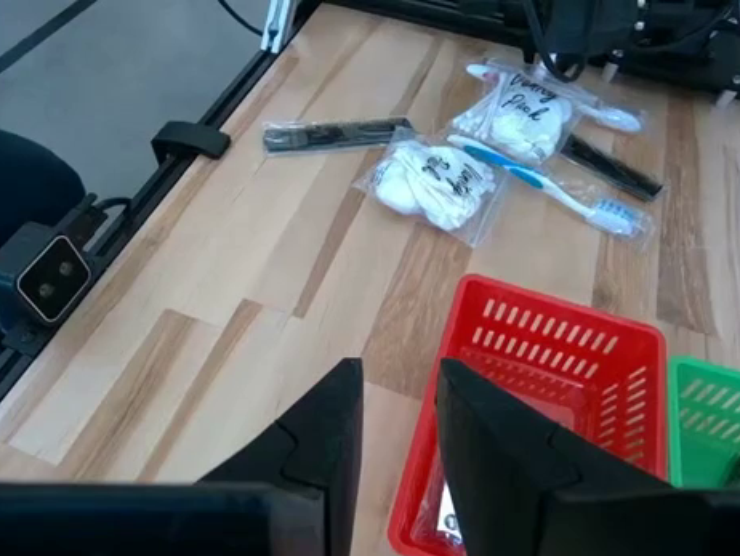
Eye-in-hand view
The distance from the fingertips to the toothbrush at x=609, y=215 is 14.0 in.
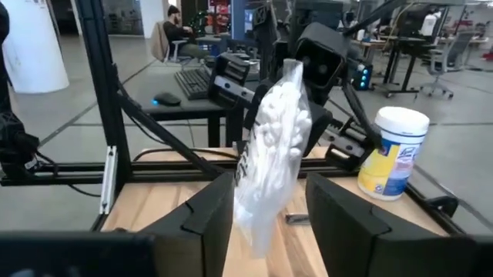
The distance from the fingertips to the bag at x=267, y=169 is 1.1 in.
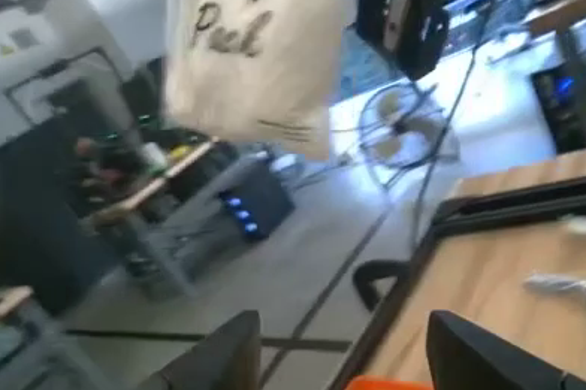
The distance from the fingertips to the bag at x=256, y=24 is 4.8 in.
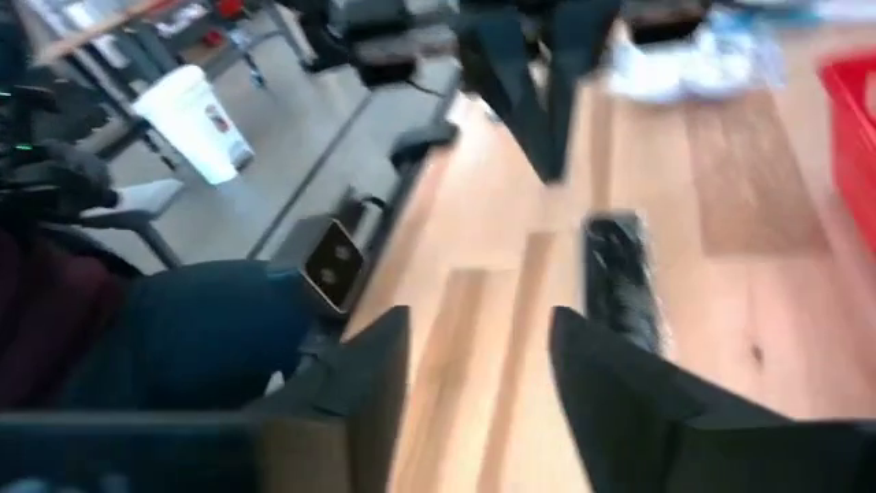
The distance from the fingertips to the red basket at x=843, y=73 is 7.6 in.
